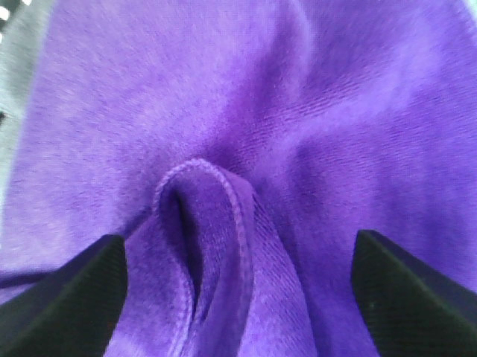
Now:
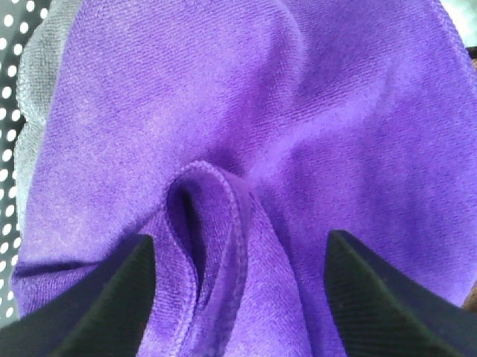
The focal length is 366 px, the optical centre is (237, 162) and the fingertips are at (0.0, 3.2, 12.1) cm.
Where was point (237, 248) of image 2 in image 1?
[241, 259]
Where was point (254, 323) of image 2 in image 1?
[257, 341]
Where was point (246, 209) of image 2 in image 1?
[249, 213]
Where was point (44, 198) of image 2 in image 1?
[21, 200]
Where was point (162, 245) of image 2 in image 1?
[154, 253]
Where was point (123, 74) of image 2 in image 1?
[111, 61]
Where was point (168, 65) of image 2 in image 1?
[161, 53]
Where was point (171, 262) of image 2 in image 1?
[163, 272]
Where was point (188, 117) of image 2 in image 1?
[183, 111]
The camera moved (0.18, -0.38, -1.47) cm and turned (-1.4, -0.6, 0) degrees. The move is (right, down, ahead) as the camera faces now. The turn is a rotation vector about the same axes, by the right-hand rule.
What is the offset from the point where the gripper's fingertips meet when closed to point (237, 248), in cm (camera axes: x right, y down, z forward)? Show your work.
Match in image 1: (241, 259)
Lens distortion: small
Without the rotation = (241, 259) rotated by (1.4, 0.6, 0) degrees = (245, 250)
Disparity in x = 245 − 237 = 8 px, too small to triangulate
Estimated depth ≈ 11.6 cm
Right of the camera = (x − centre x) × depth / focal length = (237 − 237) × 11.6 / 366 = 0.0 cm
Down from the camera = (y − centre y) × depth / focal length = (248 − 162) × 11.6 / 366 = 2.7 cm
From the fingertips = (right, down, depth) − fingertips = (0.0, 2.7, 11.6) − (0.0, 3.2, 12.1) = (0.0, -0.5, -0.5) cm
Is that point where the fingertips would close? yes
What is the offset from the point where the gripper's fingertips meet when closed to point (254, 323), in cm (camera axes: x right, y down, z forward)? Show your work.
Match in image 1: (257, 341)
Lens distortion: small
Without the rotation = (257, 341) rotated by (1.4, 0.6, 0) degrees = (261, 330)
Disparity in x = 261 − 254 = 7 px, too small to triangulate
Estimated depth ≈ 14.8 cm
Right of the camera = (x − centre x) × depth / focal length = (254 − 237) × 14.8 / 366 = 0.7 cm
Down from the camera = (y − centre y) × depth / focal length = (323 − 162) × 14.8 / 366 = 6.5 cm
From the fingertips = (right, down, depth) − fingertips = (0.7, 6.5, 14.8) − (0.0, 3.2, 12.1) = (0.7, 3.3, 2.7) cm
Is that point where the fingertips would close? no
